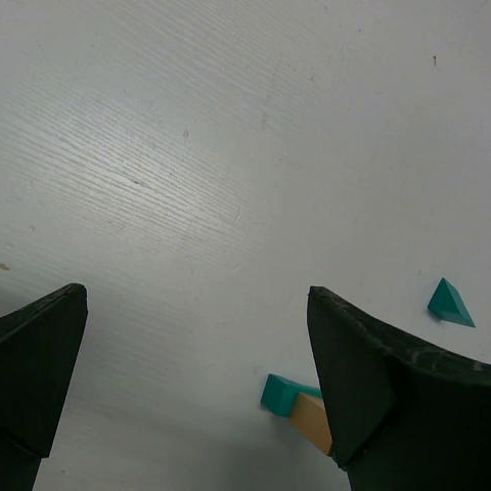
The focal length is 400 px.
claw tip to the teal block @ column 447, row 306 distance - 32.0 centimeters.
